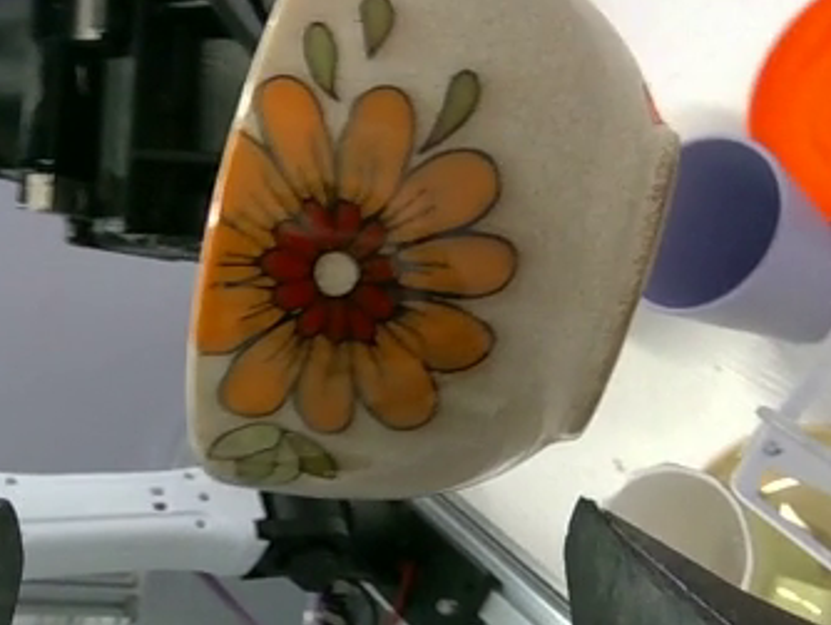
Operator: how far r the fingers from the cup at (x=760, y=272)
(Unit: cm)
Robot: 35.3 cm
